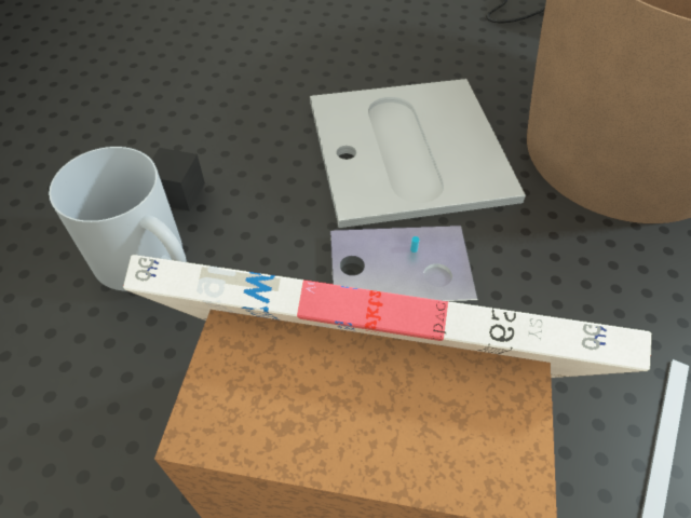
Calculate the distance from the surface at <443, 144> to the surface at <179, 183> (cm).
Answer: about 24.1 cm
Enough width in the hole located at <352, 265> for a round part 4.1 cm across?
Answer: no
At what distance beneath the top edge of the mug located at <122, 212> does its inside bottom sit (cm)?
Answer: about 8.0 cm
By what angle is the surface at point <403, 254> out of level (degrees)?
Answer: about 0 degrees
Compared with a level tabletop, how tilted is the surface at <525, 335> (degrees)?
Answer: about 25 degrees
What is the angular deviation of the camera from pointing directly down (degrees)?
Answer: about 37 degrees
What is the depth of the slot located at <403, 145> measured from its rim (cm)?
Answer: about 0.7 cm
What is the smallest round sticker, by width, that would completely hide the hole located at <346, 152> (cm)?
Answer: about 1.9 cm
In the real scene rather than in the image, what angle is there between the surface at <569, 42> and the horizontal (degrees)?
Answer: about 84 degrees
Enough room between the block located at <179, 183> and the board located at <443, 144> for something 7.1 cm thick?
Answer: yes
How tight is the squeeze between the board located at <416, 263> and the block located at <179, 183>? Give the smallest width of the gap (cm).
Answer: about 12.6 cm
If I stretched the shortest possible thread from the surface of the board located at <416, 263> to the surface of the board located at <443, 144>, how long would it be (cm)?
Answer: about 1.1 cm
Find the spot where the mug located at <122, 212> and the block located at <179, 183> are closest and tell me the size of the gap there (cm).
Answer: about 1.8 cm
